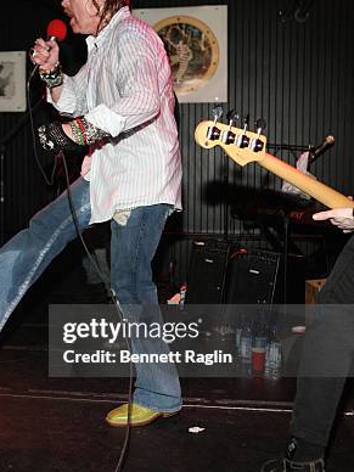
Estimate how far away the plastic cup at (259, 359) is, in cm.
369.7
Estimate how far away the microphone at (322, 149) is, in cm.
506.2
